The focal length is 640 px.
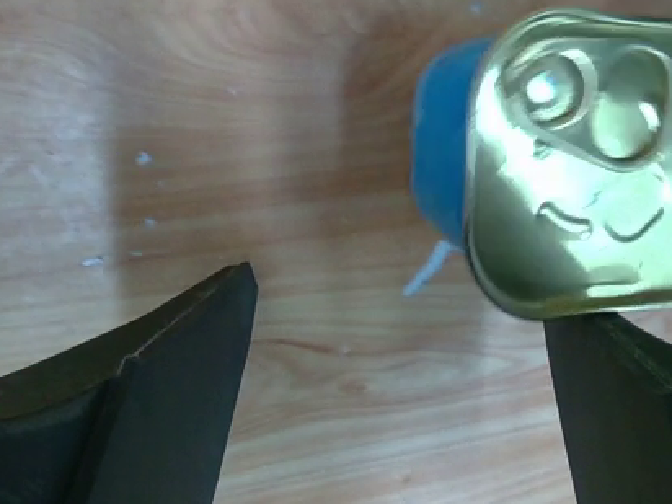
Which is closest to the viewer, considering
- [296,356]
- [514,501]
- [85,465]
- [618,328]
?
[85,465]

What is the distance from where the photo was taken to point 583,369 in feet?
0.378

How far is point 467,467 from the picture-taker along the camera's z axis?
0.586 feet

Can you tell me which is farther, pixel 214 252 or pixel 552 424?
pixel 552 424

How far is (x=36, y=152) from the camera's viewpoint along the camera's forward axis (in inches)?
5.56

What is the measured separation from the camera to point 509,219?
10.6 cm

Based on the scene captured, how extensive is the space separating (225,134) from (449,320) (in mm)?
73

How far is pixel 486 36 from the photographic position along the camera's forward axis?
14.1cm

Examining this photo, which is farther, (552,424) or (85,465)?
(552,424)

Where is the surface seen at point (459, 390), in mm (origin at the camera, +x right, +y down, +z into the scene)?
(33, 37, 172)

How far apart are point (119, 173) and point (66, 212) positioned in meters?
0.014

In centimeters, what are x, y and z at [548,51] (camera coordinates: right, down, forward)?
(3.5, -3.3, 10.0)

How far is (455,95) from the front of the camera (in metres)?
0.117

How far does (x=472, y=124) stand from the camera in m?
0.102

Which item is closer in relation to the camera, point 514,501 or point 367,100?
point 367,100

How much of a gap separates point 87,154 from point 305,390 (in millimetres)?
76

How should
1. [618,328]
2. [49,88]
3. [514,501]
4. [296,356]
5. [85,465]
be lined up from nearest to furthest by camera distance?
1. [85,465]
2. [618,328]
3. [49,88]
4. [296,356]
5. [514,501]

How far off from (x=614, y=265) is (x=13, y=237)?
0.408ft

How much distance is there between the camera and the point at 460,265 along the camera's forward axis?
0.532 ft

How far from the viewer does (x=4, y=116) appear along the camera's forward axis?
138 millimetres

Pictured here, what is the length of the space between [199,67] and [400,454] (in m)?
0.111

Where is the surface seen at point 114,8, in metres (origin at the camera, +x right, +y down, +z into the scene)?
(-0.046, -0.051, 0.136)
